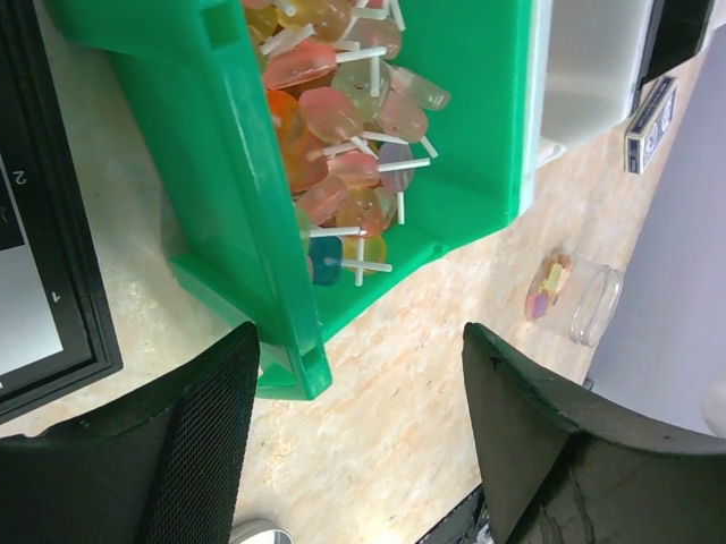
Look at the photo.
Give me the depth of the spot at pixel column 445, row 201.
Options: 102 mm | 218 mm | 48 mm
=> 218 mm
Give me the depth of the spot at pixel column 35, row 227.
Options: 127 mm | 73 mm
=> 127 mm
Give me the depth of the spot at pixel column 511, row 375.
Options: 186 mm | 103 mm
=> 103 mm
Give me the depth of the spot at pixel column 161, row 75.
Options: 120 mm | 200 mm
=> 120 mm
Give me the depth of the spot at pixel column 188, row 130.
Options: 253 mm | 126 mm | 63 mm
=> 126 mm
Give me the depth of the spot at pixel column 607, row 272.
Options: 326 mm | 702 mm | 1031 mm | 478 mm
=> 478 mm
